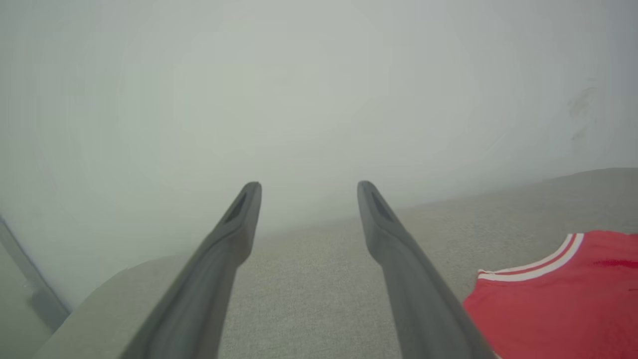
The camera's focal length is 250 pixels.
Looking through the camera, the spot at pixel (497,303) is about 0.235 m away.
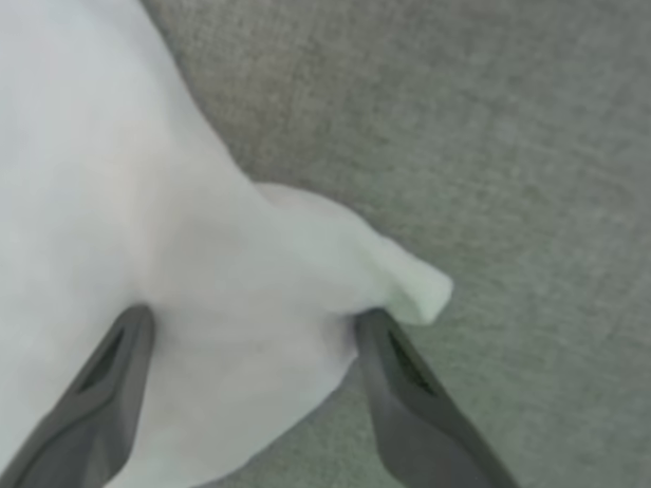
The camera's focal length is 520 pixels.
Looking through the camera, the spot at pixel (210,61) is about 0.083 m away.
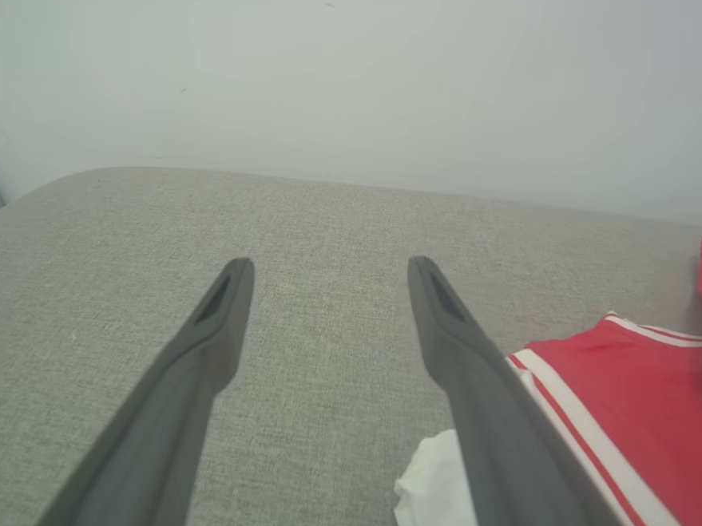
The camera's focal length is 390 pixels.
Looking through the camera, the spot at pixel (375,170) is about 0.585 m away.
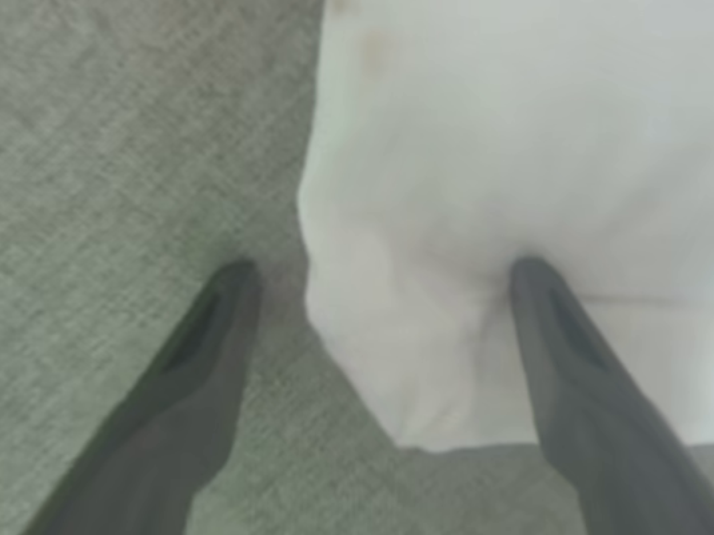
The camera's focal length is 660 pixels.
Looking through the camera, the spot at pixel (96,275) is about 0.092 m away.
